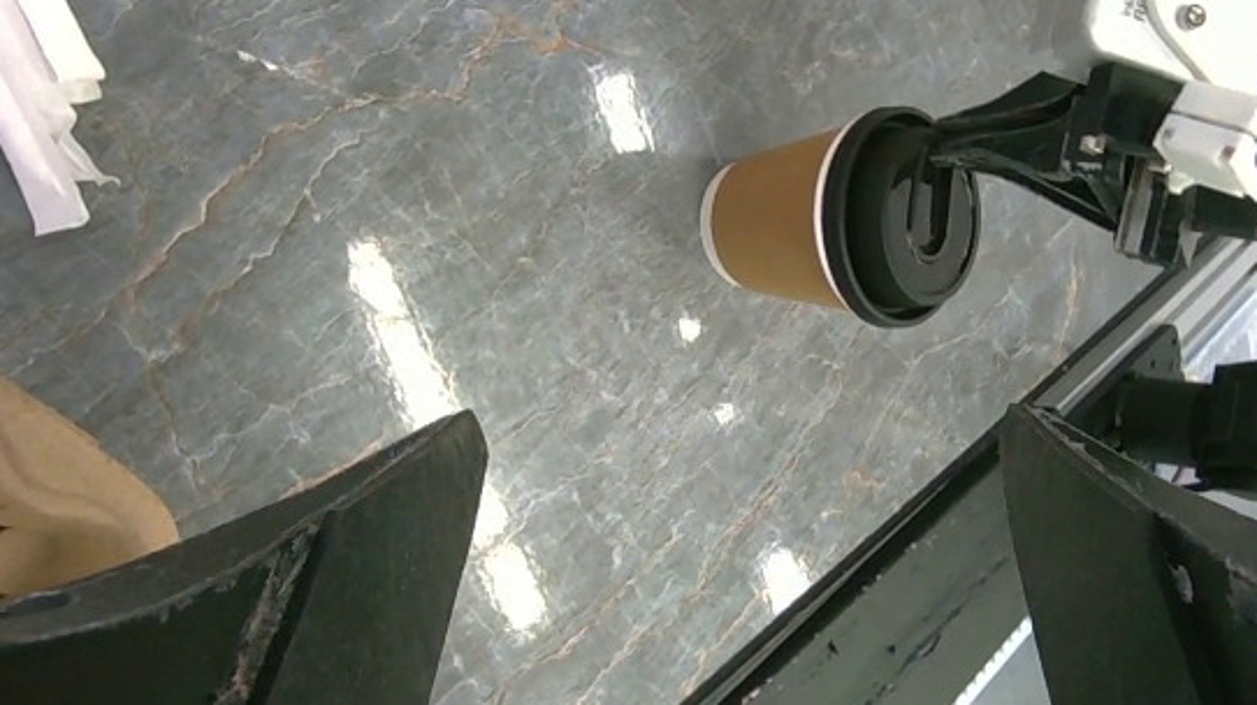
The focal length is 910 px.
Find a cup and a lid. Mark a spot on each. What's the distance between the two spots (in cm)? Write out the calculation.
Cup: pixel (840, 219), depth ≈ 33.7 cm
Lid: pixel (898, 212), depth ≈ 34.3 cm
Offset in the image plane ≈ 2.3 cm
Depth offset = 34.3 - 33.7 = 0.6 cm
Distance = √(offset in the image plane² + depth offset²) = √(2.3² + 0.6²) = 2.4 cm
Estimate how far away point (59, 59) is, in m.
0.259
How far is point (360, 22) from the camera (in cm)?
31.8
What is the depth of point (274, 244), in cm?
30.3
